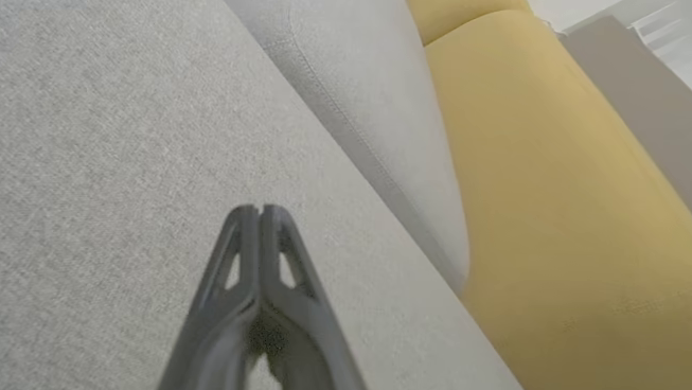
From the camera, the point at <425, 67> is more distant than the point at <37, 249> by 117.5 centimetres.
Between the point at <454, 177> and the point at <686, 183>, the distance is 59.9 centimetres.
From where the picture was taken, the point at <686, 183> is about 127.9 centimetres away.
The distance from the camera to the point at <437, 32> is 176.0 centimetres.
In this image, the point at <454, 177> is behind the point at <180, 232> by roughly 82.6 centimetres.
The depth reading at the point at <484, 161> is 117.1 centimetres.
